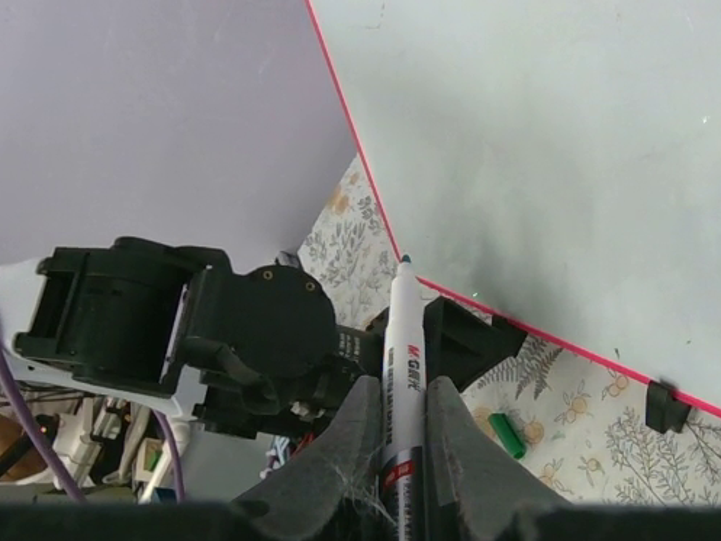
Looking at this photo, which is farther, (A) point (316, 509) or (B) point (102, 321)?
(B) point (102, 321)

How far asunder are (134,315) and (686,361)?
294 mm

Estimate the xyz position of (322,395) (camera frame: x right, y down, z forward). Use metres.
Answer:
(-0.022, 0.074, 0.369)

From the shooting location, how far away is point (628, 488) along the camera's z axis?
14.75 inches

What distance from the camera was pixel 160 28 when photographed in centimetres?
75.6

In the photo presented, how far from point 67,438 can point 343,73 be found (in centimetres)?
133.3

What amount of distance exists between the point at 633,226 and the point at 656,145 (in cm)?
5.2

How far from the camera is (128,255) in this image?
0.35 m

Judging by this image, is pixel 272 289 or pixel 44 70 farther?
pixel 44 70

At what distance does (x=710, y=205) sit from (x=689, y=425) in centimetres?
16.1

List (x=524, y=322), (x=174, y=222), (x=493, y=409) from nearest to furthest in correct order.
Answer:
(x=524, y=322)
(x=493, y=409)
(x=174, y=222)

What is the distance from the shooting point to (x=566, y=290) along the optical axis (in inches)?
15.05

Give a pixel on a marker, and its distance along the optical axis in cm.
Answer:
[398, 318], 15.7 cm

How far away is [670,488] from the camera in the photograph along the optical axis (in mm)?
352

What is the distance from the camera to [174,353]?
31.4cm

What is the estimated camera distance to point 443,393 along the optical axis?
0.402ft

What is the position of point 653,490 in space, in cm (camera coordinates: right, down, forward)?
(17.8, 13.4, 36.1)

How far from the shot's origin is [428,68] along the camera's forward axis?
0.40 meters
